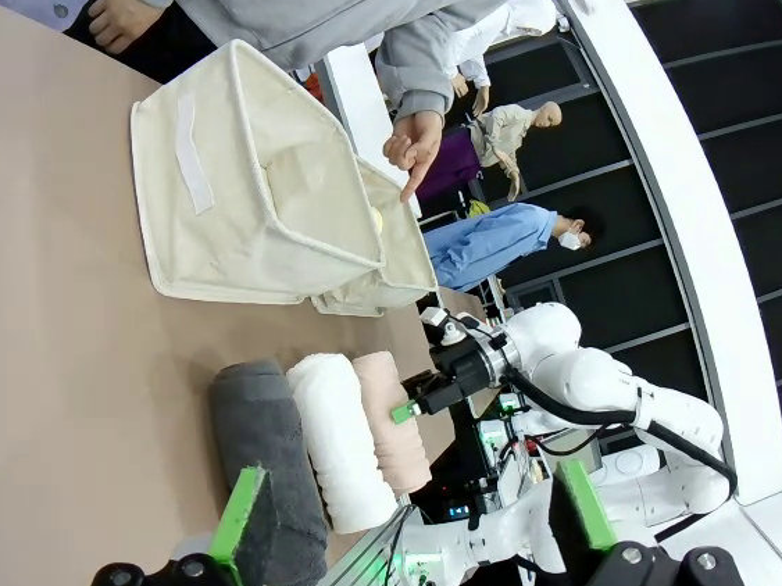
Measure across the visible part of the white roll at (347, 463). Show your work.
True span ≈ 20.7 cm
Opposite edges: (314, 354), (368, 528)
Span in pixels = √((368 - 314)² + (528 - 354)²) = 182 px
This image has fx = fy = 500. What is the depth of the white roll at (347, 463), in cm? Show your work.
Distance from the camera = focal length × true span / span in pixels = 500 × 20.7 / 182 = 56.9 cm
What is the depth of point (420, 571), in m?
1.002
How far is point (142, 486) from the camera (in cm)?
33.4
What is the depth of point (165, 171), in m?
0.408
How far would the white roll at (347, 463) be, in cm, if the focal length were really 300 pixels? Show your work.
Distance from the camera = focal length × true span / span in pixels = 300 × 20.7 / 182 = 34.1 cm
